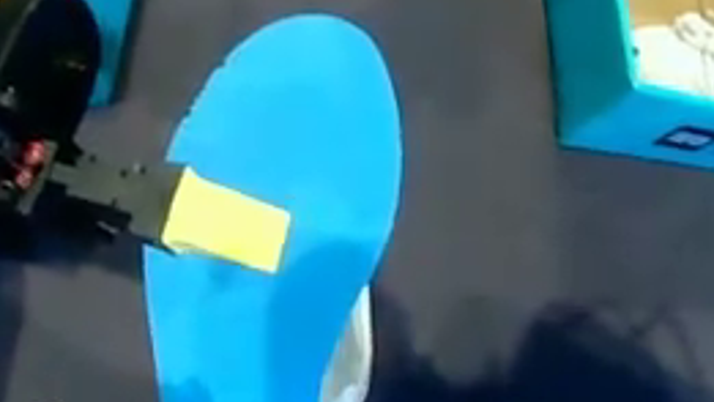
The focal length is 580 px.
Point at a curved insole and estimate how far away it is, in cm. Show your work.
Location: (291, 124)
Opposite edges: (145, 281), (342, 326)
Size in the image = √((342 − 145)² + (326 − 281)²) = 202 px
Physical size ≈ 7.4 cm
Depth = focal length × physical size / size in the image = 580 × 7.4 / 202 = 21.2 cm
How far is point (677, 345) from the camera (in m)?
0.443
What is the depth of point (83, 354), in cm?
46.2
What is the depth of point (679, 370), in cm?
43.9
